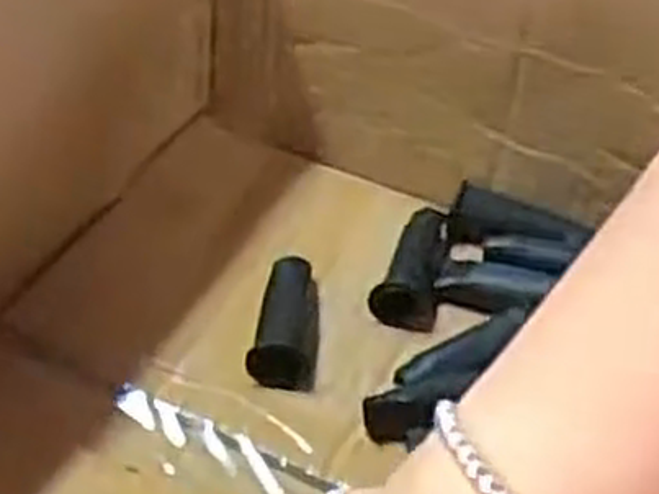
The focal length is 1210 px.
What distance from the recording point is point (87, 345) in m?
0.499

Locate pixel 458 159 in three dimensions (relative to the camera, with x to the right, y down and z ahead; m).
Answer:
(0.058, -0.039, 0.550)

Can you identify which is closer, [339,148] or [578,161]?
[578,161]

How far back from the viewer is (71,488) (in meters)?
0.431

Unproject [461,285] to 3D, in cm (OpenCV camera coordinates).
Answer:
(5.6, 1.6, 51.1)

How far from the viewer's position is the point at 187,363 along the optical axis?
479 mm

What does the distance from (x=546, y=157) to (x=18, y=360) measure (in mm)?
238

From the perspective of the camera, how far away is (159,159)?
1.894 feet

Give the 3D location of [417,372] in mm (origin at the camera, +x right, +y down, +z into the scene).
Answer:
(34, 49, 468)

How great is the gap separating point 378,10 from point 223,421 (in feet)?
0.620

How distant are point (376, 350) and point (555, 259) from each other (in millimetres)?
86

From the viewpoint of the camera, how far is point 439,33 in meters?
0.518

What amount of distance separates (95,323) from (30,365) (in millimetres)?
44

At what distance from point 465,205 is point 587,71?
8.3cm

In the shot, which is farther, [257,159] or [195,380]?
[257,159]

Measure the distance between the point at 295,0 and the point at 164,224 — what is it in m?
0.117

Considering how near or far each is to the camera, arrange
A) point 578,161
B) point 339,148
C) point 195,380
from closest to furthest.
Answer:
point 195,380 < point 578,161 < point 339,148

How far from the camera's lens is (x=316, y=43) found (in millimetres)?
550

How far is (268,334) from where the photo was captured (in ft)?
1.601

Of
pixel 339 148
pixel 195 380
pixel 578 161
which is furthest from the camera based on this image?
pixel 339 148

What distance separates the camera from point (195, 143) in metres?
0.590

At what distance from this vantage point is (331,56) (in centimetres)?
55.1
